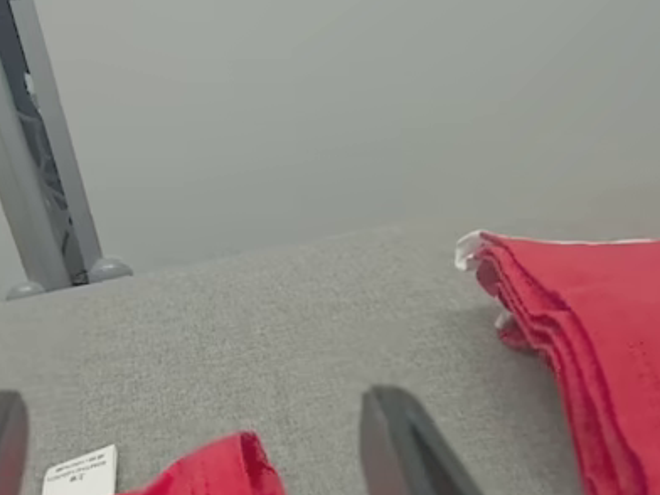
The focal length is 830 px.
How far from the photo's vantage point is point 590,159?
2.494 feet

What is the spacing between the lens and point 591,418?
24.2 centimetres

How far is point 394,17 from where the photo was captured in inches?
26.75

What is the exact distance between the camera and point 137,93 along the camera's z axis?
0.664 m

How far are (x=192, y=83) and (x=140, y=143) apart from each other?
0.212 ft

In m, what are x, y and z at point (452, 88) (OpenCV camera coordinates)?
(0.094, -0.126, 0.712)

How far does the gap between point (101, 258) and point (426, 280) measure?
1.351ft

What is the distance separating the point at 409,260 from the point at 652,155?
439mm

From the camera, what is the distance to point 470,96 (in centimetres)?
71.8

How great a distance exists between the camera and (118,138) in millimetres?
676

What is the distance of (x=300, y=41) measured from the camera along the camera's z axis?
2.207 ft

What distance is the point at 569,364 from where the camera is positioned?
0.813 feet

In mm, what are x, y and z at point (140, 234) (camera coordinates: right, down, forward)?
(-164, -12, 713)

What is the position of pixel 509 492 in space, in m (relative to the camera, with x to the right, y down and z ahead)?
(0.052, 0.073, 0.252)

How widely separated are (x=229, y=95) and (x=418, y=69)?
0.494 feet

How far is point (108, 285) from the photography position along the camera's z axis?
423 mm

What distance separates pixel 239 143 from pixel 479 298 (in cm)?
38.0
